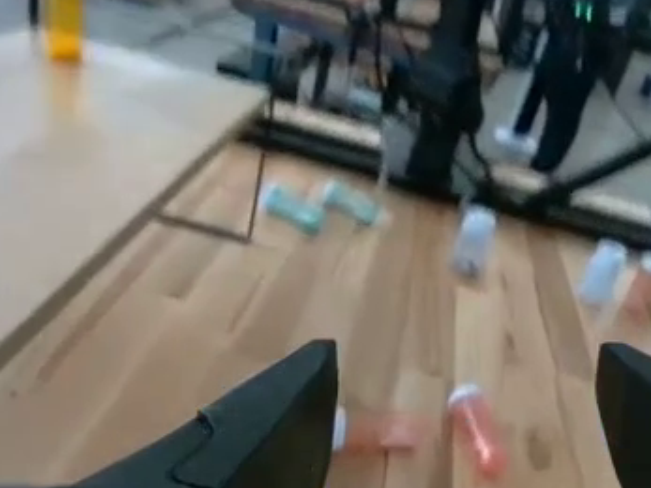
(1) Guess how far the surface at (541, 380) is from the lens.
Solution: 48.7 centimeters
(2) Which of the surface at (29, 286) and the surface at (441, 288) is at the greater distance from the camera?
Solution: the surface at (441, 288)
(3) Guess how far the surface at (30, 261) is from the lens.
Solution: 26.5 centimeters
